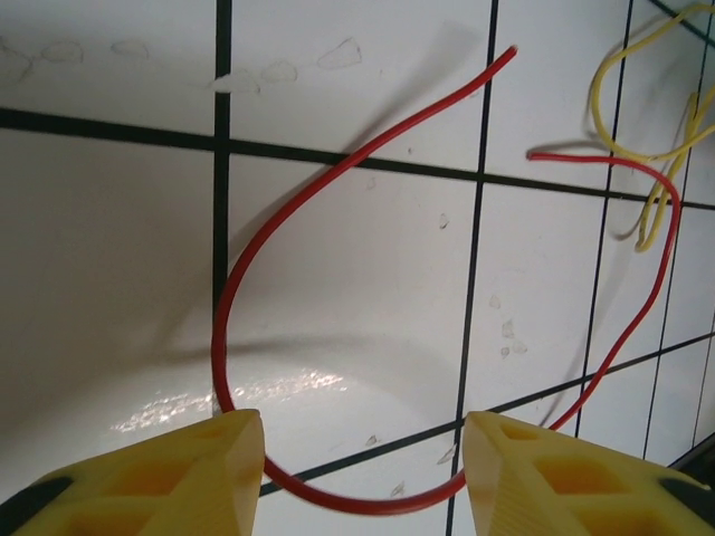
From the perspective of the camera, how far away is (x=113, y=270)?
0.334ft

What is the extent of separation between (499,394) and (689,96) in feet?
0.735

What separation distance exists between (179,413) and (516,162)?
0.501 ft

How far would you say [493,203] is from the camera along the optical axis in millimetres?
175

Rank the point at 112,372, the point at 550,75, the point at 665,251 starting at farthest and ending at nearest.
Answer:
the point at 665,251, the point at 550,75, the point at 112,372

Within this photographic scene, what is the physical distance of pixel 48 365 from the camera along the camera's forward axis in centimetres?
9.7

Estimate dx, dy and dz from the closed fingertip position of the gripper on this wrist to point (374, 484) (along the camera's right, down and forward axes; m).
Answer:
(0.006, 0.043, 0.066)

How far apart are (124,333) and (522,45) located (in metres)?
0.172

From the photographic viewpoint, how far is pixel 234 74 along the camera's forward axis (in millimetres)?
111

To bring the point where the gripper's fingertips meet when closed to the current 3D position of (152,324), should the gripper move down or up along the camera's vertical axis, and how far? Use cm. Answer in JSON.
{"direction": "up", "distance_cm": 2.1}

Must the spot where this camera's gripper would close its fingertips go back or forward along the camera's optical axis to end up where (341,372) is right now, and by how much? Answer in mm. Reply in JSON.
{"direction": "forward", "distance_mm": 50}

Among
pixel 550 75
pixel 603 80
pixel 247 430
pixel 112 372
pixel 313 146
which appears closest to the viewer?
pixel 247 430

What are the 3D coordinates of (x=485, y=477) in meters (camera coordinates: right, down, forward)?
(0.024, 0.038, 0.081)

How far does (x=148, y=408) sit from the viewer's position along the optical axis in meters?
0.110

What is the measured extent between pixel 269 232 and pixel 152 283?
0.107 feet

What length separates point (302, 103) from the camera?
0.401 feet

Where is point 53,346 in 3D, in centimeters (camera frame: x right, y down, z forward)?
(-6.7, 1.7, 9.7)

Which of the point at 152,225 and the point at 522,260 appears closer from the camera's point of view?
the point at 152,225

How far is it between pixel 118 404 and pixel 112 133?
6.4 cm

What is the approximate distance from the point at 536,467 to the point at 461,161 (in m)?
0.117

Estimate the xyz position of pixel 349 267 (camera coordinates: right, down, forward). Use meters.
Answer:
(-0.002, -0.001, 0.140)

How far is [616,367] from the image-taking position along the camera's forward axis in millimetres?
261

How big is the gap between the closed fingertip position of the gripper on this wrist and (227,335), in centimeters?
4.8

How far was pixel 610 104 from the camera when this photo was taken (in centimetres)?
21.5

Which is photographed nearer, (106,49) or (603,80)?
(106,49)

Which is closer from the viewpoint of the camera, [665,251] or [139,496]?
[139,496]

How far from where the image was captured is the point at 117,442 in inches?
4.23
